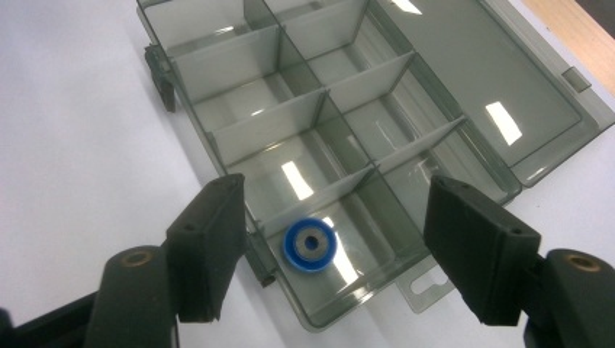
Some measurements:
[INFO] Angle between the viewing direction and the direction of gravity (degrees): 22
